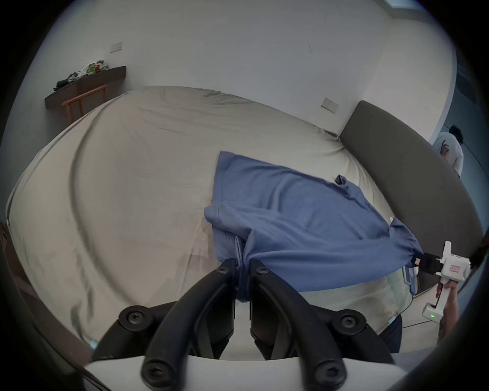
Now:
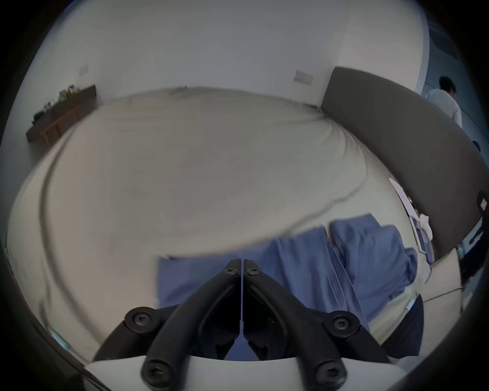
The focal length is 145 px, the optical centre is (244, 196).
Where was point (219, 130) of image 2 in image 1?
[263, 156]
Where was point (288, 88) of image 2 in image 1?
[314, 113]
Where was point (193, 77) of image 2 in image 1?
[227, 83]
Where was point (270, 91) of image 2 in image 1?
[296, 112]
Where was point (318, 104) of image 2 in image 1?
[338, 133]
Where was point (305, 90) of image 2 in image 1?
[328, 118]
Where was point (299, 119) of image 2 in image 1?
[323, 150]
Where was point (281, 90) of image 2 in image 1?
[307, 113]
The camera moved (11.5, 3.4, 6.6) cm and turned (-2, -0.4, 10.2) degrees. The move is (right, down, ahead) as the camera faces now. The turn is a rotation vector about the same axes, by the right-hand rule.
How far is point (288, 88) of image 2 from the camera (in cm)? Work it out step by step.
In image 1: (314, 113)
Lens distortion: too large to triangulate
Depth by eye ≈ 100.4 cm
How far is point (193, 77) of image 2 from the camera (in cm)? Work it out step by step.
In image 1: (227, 83)
Lens distortion: too large to triangulate
Depth by eye ≈ 86.7 cm
